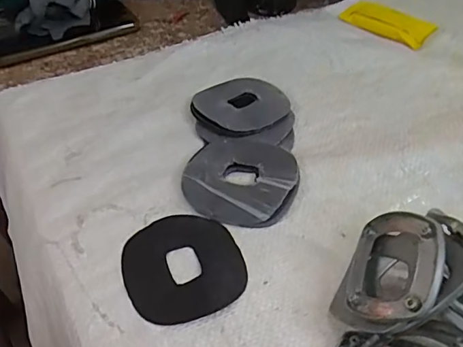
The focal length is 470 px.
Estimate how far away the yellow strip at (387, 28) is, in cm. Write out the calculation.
Opposite edges: (348, 7), (427, 37)
Physical size: about 9.5 cm
Size in pixels = sqrt((427 - 348)^2 + (37 - 7)^2) = 85 px
Depth = focal length * physical size / size in pixels = 470 * 9.5 / 85 = 52.5 cm
